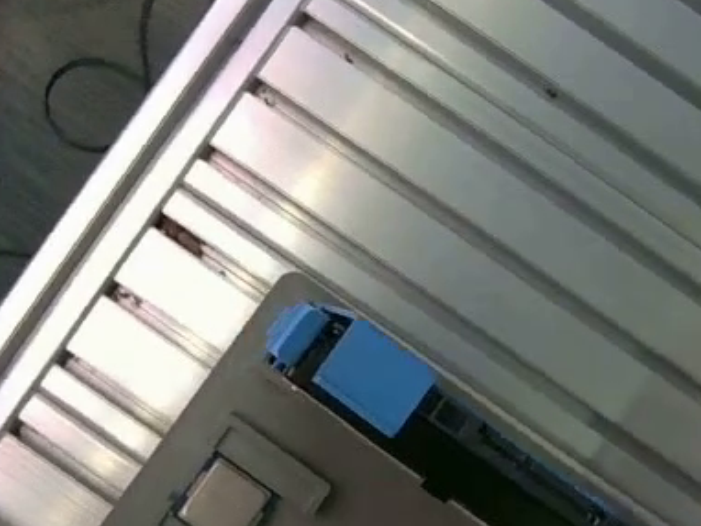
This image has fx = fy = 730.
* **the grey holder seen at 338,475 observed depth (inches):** 12.9
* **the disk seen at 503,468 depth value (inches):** 7.5
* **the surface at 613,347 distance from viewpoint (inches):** 14.0
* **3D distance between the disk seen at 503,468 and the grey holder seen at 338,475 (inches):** 5.9
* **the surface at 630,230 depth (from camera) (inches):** 14.3
